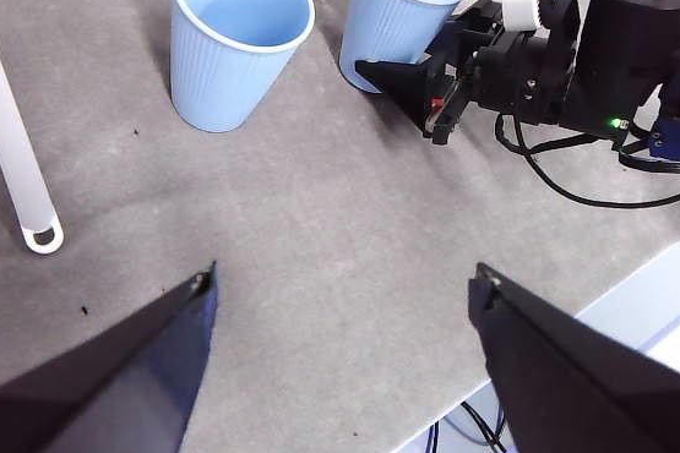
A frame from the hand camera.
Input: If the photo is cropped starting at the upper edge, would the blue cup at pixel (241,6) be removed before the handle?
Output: yes
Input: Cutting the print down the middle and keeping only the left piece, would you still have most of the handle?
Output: yes
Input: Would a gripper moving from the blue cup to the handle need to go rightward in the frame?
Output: no
